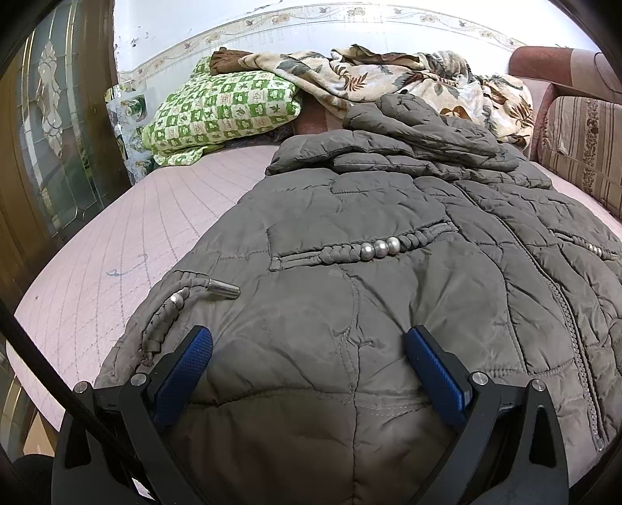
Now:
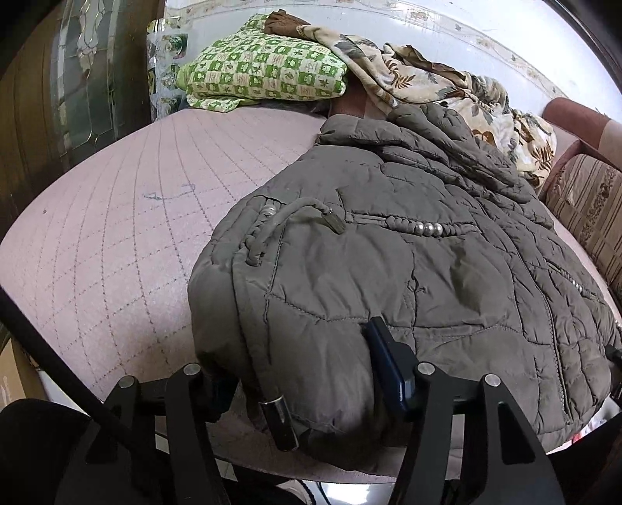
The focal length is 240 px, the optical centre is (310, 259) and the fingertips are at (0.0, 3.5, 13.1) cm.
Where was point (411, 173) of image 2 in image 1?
[364, 181]
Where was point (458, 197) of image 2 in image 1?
[429, 189]
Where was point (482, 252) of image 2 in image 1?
[456, 264]
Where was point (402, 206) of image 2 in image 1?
[344, 229]
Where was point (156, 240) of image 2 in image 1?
[111, 318]
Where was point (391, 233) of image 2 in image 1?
[325, 271]
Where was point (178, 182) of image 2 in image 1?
[135, 254]
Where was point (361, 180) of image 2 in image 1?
[298, 210]
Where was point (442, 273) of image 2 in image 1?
[395, 316]
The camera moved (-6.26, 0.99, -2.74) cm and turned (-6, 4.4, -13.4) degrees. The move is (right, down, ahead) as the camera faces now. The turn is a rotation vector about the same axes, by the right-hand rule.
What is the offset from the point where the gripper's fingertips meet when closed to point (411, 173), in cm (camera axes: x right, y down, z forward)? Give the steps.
In image 1: (364, 181)
Lens distortion: too large to triangulate
Depth by eye: about 26.1 cm
Right of the camera: about 12.4 cm
Down from the camera: about -10.4 cm
Offset = (right, down, depth) - fingertips = (12.4, -10.4, 26.1) - (0.0, 3.5, 13.1) = (12.4, -13.9, 13.0) cm
Is that point where the fingertips would close? no
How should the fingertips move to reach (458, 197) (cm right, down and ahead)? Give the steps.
In image 1: (429, 189)
Lens distortion: too large to triangulate
Depth by eye: about 25.3 cm
Right of the camera: about 18.7 cm
Down from the camera: about -7.8 cm
Offset = (right, down, depth) - fingertips = (18.7, -7.8, 25.3) - (0.0, 3.5, 13.1) = (18.7, -11.3, 12.2) cm
Is that point where the fingertips would close? no
